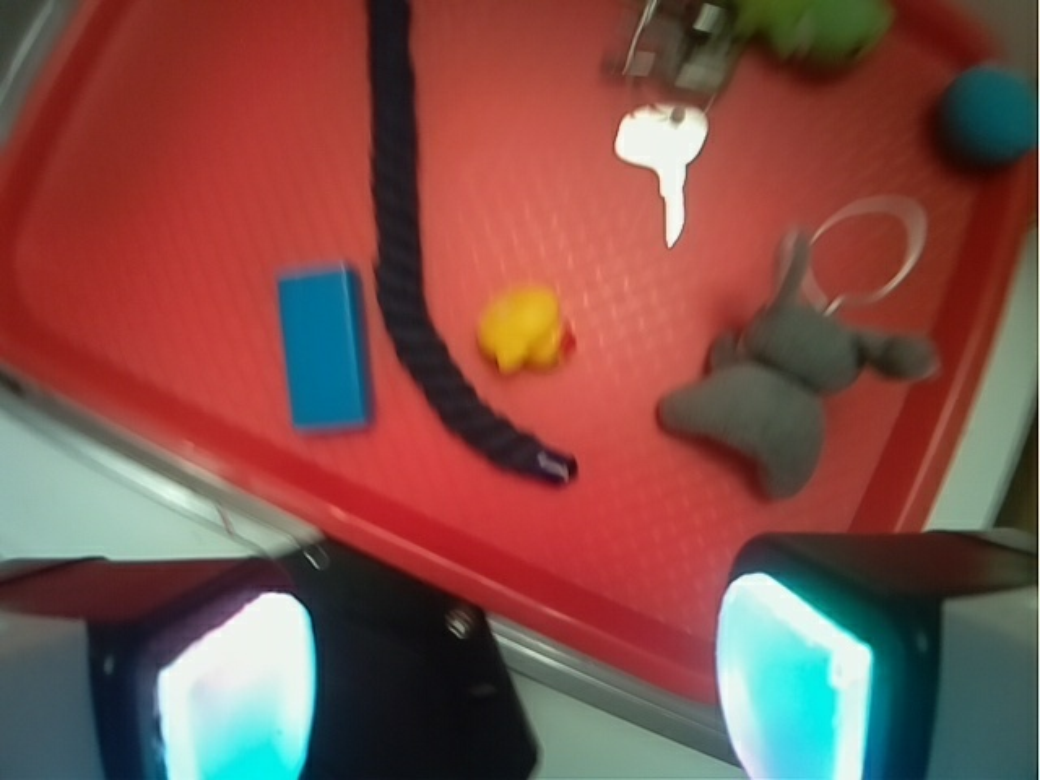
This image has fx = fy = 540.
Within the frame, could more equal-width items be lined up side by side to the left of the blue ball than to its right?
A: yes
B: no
A
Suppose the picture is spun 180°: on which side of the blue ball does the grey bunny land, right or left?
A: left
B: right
B
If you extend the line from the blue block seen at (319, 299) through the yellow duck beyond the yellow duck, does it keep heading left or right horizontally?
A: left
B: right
B
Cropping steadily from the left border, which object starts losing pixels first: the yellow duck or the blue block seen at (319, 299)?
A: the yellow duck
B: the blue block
B
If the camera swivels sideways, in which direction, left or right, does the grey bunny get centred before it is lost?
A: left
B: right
B
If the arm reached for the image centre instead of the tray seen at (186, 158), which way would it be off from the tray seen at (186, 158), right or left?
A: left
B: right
B
